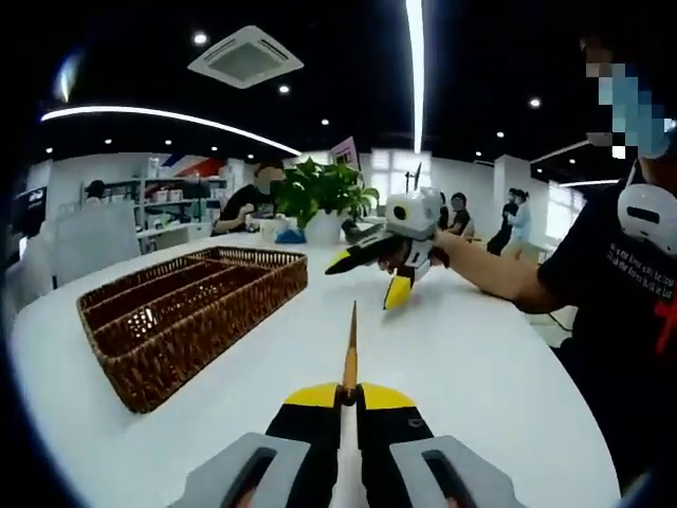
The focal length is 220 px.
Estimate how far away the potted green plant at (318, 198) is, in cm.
73.0
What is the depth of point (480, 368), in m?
0.180
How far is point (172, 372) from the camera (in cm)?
12.6
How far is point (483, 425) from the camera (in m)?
0.115
